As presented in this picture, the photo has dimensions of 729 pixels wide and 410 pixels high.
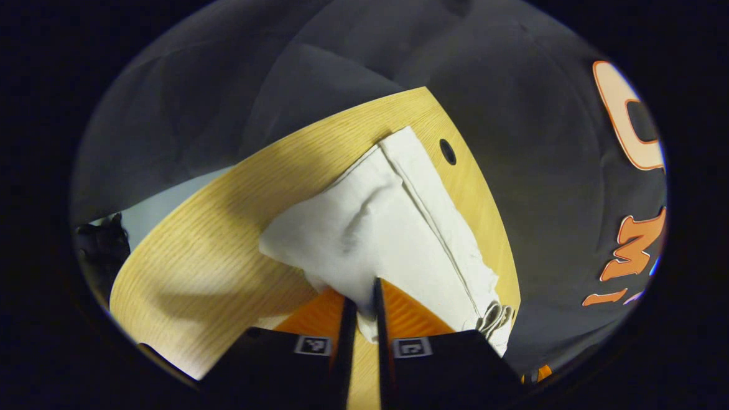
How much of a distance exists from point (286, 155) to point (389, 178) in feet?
0.272

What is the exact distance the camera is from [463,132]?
1.182 ft

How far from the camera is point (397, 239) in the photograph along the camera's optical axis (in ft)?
0.496

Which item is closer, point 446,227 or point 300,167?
point 300,167

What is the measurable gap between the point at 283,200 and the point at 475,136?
0.406 m

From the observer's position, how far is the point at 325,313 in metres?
0.086

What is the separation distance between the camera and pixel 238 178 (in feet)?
0.321

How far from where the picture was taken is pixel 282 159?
0.384 feet

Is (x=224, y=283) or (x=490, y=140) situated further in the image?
(x=490, y=140)

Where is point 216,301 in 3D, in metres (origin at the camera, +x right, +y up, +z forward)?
(-0.080, -0.059, 0.072)

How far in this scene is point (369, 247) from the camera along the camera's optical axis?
131 mm

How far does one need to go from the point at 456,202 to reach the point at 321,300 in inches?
8.96

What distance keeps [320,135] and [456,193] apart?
207 mm

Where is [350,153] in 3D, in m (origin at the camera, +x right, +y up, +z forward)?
(-0.011, 0.046, 0.153)

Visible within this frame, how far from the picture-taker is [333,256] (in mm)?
114

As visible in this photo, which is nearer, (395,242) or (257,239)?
(257,239)

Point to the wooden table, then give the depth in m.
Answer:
[207,256], 0.078 m

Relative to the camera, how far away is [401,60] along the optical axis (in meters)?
0.313
